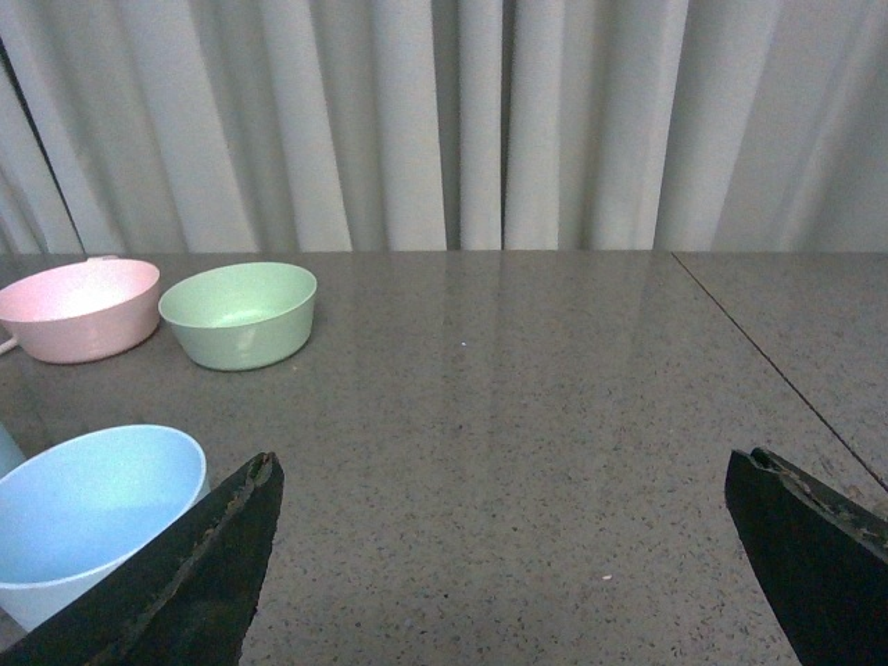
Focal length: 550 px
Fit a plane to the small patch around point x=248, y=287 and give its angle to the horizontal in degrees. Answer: 72
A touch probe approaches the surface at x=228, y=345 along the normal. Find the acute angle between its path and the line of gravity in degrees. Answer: 75
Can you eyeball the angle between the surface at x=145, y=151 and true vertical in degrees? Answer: 4
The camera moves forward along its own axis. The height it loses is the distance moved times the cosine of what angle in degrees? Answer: 61
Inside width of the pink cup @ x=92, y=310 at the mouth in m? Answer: 0.11
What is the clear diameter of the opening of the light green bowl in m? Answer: 0.11
